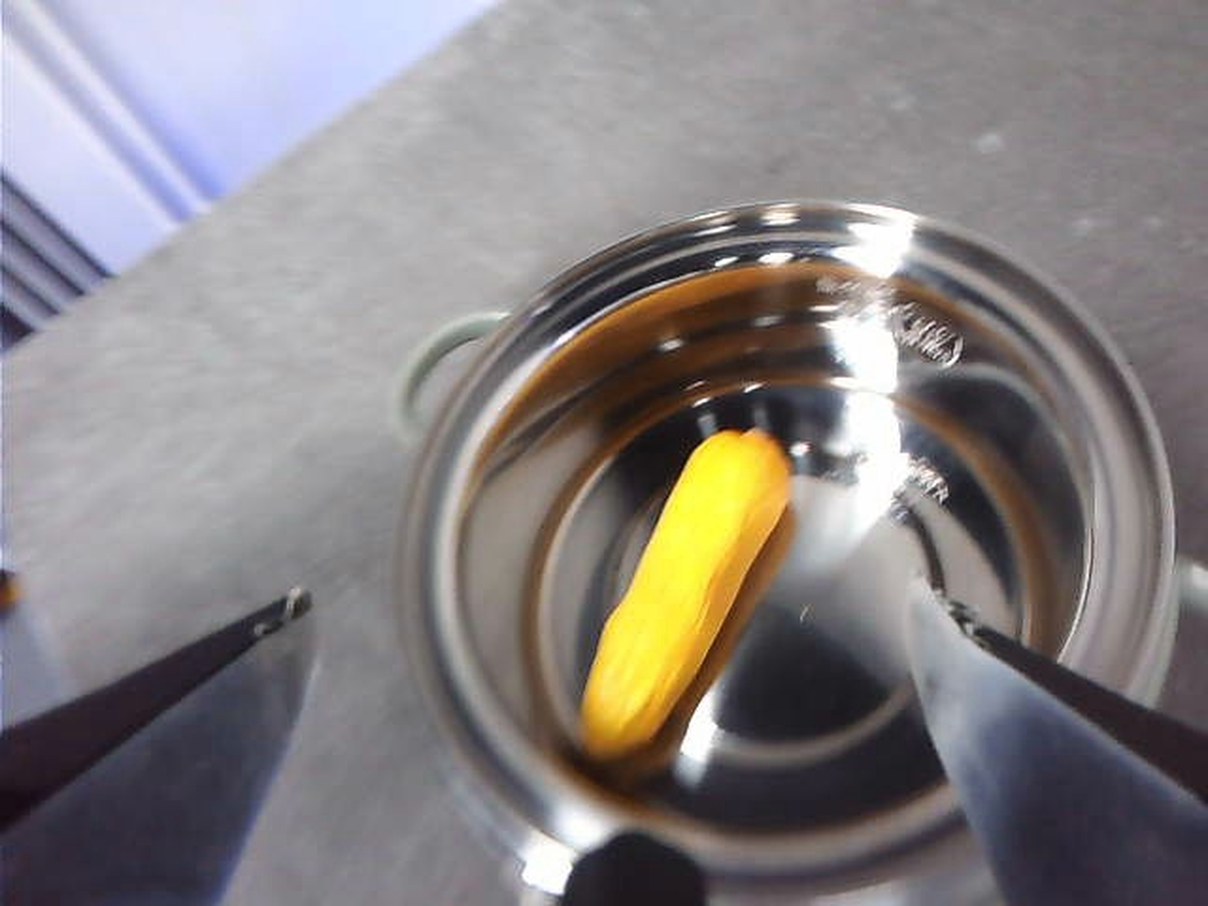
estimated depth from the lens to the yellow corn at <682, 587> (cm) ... 31
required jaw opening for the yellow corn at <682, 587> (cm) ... 4
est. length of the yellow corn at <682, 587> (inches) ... 5
